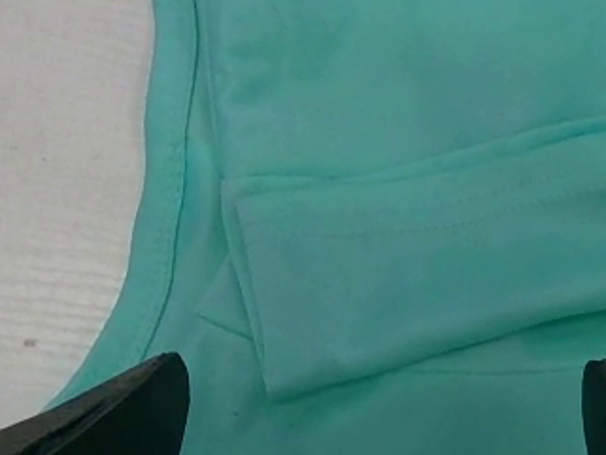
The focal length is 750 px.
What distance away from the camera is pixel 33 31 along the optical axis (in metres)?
0.260

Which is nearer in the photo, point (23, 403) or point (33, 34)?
point (23, 403)

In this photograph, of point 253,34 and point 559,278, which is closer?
point 559,278

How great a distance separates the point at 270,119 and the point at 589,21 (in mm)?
117

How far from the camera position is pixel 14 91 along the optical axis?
0.840 ft

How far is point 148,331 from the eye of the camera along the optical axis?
9.37 inches

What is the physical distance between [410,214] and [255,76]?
0.068 m

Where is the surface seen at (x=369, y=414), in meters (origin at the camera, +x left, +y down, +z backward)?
(-0.021, 0.059, -0.231)

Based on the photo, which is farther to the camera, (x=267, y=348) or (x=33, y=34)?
(x=33, y=34)

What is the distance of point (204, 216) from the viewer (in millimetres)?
245

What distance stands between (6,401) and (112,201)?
0.226 ft

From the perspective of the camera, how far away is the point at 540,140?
241 millimetres

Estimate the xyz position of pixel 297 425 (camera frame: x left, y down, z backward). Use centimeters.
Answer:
(0.2, 6.2, -23.0)

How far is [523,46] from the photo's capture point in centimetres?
25.2

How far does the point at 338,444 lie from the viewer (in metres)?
0.230

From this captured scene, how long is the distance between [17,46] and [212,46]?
6.3 centimetres

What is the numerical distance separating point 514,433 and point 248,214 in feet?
0.363

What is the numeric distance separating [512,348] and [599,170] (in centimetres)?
6.4

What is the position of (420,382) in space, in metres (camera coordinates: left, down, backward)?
(-0.038, 0.050, -0.234)

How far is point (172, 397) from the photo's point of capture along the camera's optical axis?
0.475 ft

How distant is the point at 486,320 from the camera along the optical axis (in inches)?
8.89
